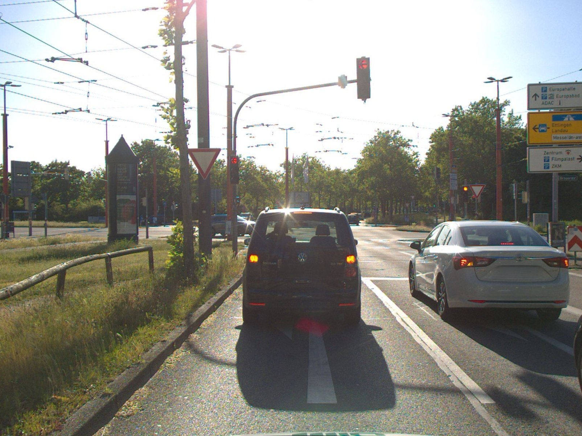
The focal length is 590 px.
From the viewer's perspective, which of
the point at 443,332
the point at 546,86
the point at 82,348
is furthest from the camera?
the point at 546,86

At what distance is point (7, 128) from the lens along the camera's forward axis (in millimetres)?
50902

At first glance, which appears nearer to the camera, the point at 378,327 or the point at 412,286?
the point at 378,327

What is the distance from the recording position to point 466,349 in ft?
22.3

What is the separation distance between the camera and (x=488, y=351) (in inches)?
268

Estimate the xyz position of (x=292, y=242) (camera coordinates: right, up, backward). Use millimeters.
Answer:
(23, -384, -9653)

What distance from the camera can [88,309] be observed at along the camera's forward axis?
765 cm

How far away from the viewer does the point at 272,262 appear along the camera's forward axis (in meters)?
8.02

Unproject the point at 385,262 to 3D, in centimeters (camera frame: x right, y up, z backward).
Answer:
(326, -146, -2017)

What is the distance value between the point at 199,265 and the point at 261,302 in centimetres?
499

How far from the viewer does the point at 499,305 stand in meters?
8.05

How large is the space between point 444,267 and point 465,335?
1.41 metres

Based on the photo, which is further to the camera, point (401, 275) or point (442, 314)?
point (401, 275)

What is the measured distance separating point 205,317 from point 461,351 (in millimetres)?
3661

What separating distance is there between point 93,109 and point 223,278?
39.0 ft

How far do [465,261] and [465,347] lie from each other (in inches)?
60.3

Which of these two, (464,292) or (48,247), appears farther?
(48,247)

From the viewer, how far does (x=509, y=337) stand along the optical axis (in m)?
7.52

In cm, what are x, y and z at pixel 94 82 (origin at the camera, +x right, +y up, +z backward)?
(-724, 476, -2181)

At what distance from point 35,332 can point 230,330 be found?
117 inches

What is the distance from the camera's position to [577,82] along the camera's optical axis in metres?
21.8

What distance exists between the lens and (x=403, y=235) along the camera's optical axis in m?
43.2

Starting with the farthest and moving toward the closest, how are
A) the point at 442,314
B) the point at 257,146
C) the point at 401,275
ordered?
the point at 257,146 → the point at 401,275 → the point at 442,314
